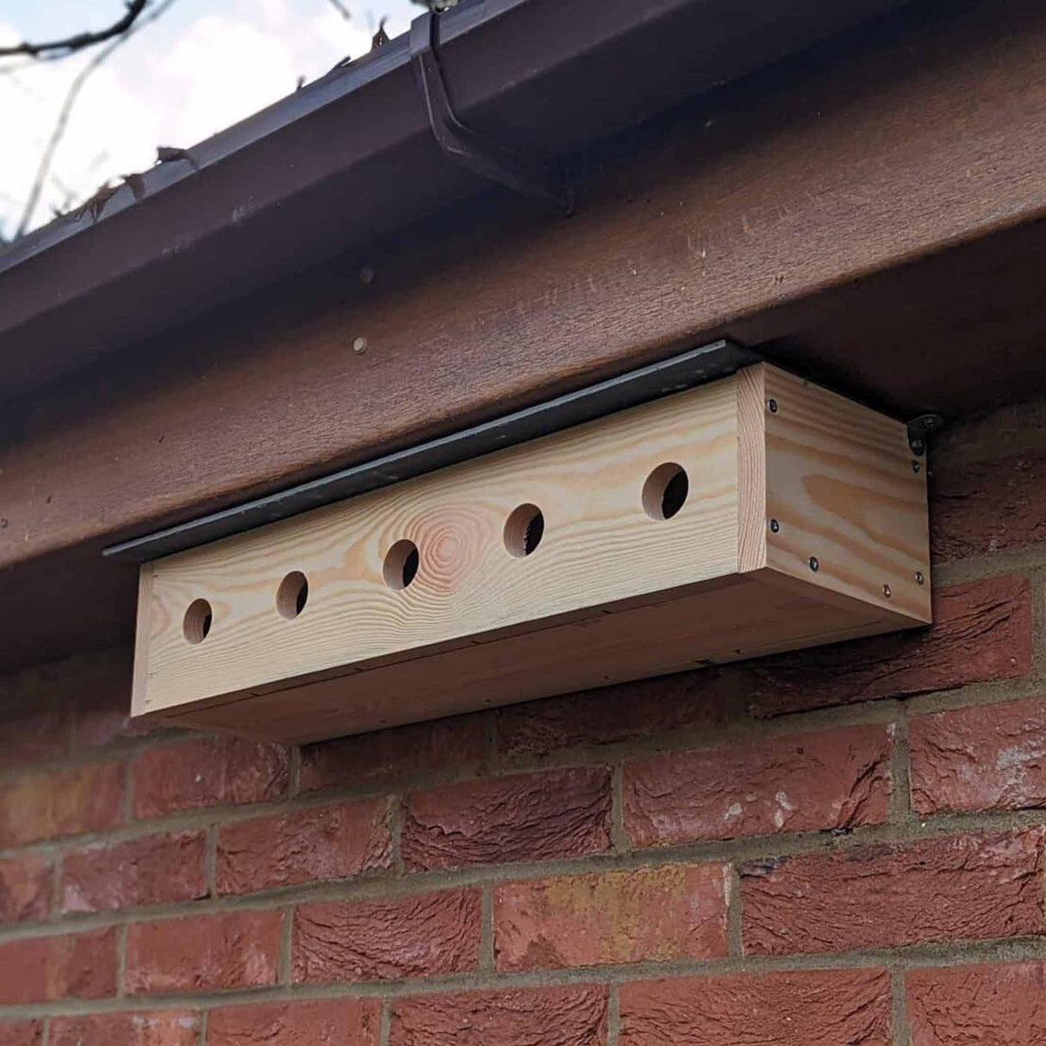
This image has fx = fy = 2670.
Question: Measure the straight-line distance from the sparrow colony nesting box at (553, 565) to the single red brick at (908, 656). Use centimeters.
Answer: 23

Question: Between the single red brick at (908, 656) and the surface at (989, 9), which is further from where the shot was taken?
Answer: single red brick at (908, 656)

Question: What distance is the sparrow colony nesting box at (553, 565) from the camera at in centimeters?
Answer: 152

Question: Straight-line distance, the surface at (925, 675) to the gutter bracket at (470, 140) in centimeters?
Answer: 41

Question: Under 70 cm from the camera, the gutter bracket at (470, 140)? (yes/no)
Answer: No.

